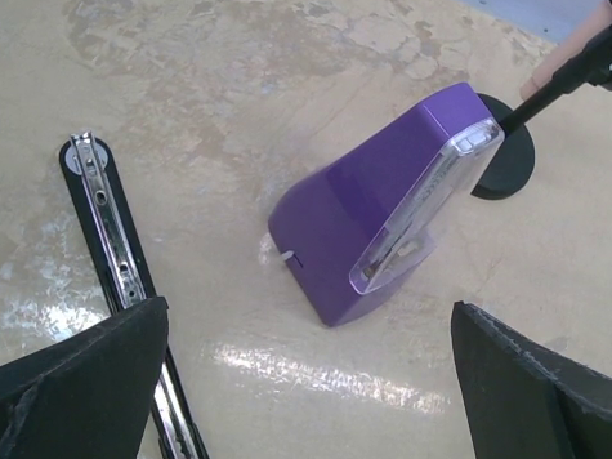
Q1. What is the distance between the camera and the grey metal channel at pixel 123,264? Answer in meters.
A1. 0.347m

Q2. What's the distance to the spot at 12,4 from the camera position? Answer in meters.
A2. 0.413m

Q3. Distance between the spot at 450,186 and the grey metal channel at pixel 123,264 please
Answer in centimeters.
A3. 22.2cm

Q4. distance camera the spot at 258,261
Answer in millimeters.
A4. 398mm

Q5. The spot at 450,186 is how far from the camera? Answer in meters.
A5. 0.265m

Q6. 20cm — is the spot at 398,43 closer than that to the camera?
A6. Nope

